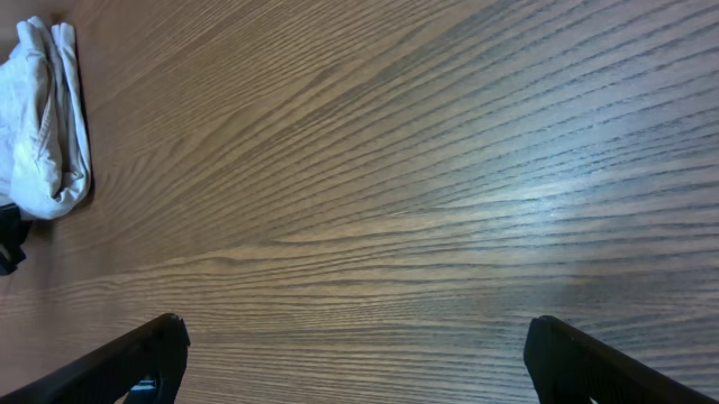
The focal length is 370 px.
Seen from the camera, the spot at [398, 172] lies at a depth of 245 millimeters.
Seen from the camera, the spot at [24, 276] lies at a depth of 556 millimeters.
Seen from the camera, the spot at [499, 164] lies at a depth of 213 millimeters.
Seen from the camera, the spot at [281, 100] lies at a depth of 301 millimeters.
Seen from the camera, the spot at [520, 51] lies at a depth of 209 millimeters.
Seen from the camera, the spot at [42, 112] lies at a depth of 442 millimeters.
